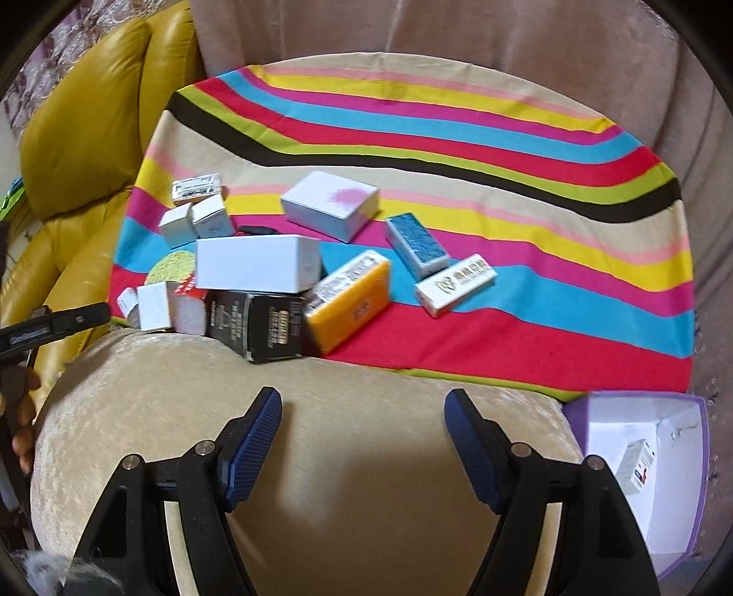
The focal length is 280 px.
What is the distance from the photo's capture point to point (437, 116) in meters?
0.45

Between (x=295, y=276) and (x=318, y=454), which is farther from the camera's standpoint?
(x=295, y=276)

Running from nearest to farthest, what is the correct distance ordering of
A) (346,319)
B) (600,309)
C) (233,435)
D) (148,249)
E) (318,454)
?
(233,435)
(318,454)
(346,319)
(600,309)
(148,249)

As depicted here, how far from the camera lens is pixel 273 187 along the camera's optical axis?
353 millimetres

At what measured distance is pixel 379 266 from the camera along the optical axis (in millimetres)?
199

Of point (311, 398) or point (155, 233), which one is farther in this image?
point (155, 233)

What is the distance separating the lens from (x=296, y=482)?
0.10m

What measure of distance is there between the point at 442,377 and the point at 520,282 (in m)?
0.14

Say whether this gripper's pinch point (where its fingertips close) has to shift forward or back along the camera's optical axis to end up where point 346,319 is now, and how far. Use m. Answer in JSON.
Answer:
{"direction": "forward", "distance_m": 0.073}

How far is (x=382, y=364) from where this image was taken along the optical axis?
0.21 meters

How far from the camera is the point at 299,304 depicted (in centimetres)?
17.1

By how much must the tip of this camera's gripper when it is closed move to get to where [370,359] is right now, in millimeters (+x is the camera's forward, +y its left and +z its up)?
(86, -6, 4)

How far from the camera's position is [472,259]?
0.823ft

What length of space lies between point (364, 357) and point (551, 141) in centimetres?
57.0

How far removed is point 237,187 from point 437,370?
1.206ft

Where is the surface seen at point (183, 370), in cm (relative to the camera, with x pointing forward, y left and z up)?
(14.1, 10.6, -3.2)

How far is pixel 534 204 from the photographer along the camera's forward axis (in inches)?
13.15

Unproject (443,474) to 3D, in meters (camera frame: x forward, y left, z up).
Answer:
(0.102, -0.034, -0.066)

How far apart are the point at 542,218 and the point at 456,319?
234mm

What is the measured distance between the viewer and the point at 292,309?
168mm

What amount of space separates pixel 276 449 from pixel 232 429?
0.110ft

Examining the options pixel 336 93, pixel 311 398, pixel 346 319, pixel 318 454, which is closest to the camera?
pixel 318 454

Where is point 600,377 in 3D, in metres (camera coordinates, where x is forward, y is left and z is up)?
(0.197, -0.231, -0.058)

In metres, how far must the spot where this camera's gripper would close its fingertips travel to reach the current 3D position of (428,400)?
0.04

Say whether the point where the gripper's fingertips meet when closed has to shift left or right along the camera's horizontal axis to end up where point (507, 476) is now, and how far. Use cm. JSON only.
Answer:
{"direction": "right", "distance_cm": 4.0}

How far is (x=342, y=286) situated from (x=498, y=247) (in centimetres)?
19.4
